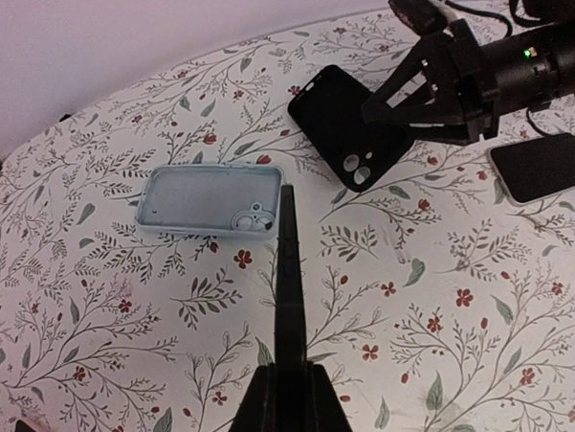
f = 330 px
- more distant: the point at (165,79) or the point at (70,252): point at (165,79)
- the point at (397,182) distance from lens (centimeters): 30.1
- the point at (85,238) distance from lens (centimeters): 32.3
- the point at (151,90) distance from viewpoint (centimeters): 41.8
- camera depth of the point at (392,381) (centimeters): 22.6
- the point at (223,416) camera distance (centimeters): 23.0
